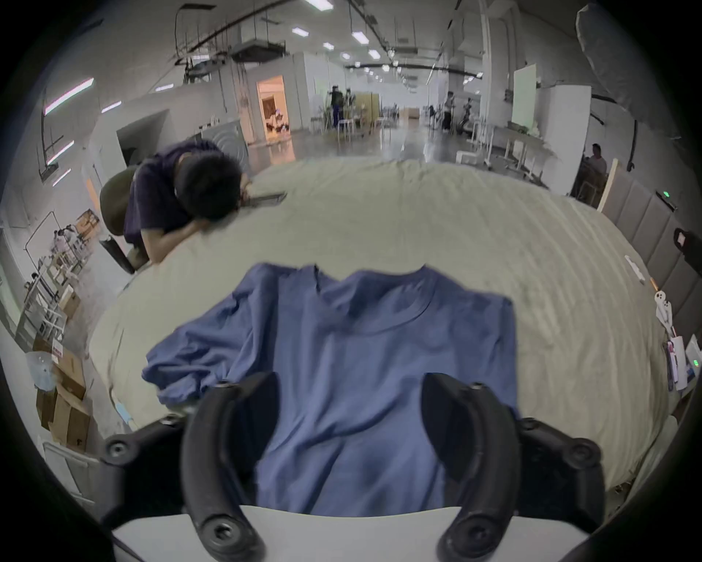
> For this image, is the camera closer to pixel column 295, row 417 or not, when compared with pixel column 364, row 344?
yes
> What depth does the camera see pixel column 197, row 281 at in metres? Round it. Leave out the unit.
0.34
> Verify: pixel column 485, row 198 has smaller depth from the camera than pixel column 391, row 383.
no
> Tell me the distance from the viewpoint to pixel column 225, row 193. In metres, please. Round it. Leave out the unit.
0.48
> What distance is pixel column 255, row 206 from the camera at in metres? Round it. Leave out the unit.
0.55
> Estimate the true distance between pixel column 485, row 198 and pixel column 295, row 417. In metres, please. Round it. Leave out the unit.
0.70
